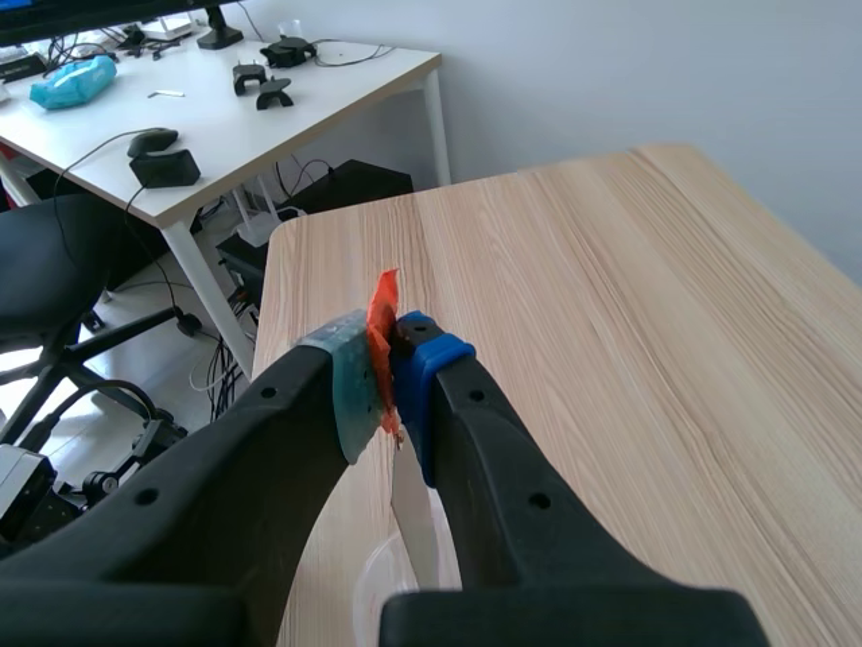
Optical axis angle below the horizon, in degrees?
Around 45°

